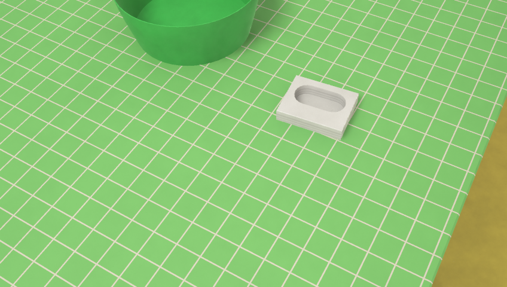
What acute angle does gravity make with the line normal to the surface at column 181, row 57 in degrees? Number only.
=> 76
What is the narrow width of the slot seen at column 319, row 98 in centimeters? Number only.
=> 2.9
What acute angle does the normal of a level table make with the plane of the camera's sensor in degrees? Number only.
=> 52
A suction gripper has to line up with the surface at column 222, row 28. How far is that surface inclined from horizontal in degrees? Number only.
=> 79
